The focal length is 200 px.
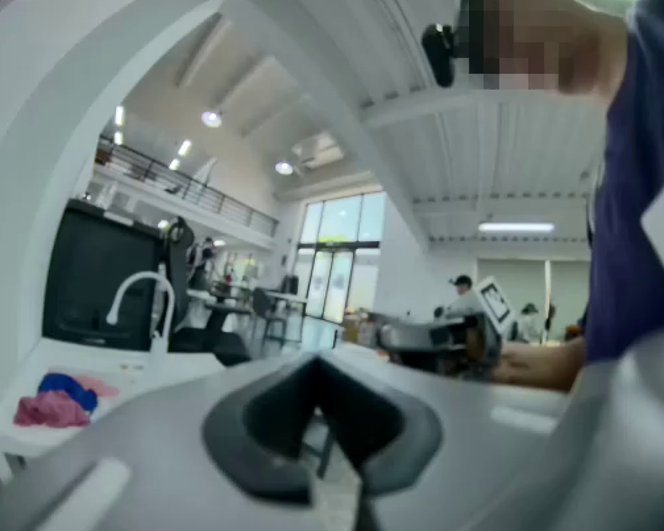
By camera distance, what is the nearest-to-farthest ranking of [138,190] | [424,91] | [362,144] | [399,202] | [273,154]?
[424,91]
[362,144]
[399,202]
[138,190]
[273,154]

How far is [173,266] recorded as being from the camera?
2.654 feet

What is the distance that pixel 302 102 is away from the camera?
4.158 m

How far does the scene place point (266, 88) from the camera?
12.825 ft

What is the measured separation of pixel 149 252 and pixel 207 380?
1031mm

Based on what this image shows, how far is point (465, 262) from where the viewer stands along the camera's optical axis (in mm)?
4031

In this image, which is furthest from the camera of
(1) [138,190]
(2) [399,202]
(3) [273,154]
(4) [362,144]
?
(3) [273,154]

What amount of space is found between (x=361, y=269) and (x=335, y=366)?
5595 millimetres

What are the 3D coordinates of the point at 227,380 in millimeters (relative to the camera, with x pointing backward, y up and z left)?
(-68, -47, 42)

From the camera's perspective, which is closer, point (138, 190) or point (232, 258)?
point (138, 190)

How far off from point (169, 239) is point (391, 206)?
525.7 cm

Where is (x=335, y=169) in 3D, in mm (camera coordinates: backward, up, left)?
(-6036, 3116, -140)

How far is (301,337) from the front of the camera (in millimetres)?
3068

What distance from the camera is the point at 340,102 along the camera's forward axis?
1.253 meters

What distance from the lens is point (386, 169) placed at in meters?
2.023

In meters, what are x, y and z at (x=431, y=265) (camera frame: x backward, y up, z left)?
(-4.382, -0.009, -2.297)

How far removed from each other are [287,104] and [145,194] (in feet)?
14.807

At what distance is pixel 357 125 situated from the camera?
1.481 m

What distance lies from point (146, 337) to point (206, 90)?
693.0 cm

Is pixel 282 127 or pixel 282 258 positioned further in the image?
pixel 282 258

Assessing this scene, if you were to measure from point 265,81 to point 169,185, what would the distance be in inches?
153.46

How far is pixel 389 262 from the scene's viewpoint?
490.5 centimetres
